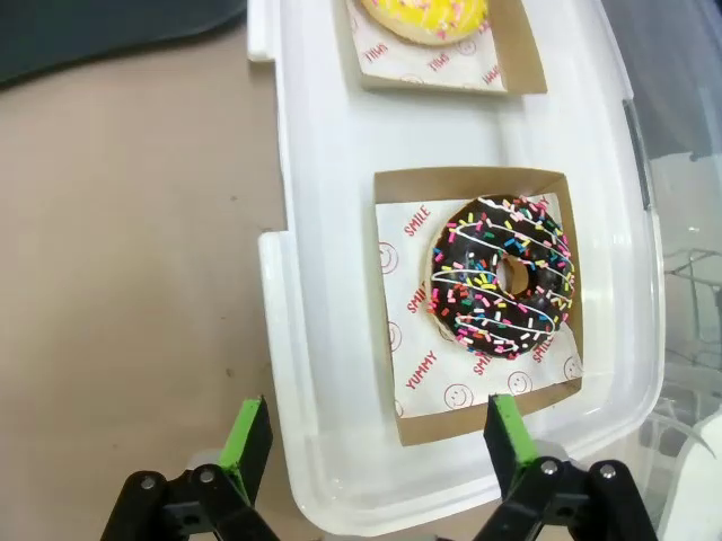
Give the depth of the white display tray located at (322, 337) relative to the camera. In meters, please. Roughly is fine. The camera is 0.21 m from the white display tray located at (322, 337).
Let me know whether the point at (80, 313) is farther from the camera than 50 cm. No.
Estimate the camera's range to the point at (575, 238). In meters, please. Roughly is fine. I'd say 0.21 m.
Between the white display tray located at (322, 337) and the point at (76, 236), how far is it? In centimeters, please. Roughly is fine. I'd say 16 cm.
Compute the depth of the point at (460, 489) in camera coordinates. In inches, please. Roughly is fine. 8 in.
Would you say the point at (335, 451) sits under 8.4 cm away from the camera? No.
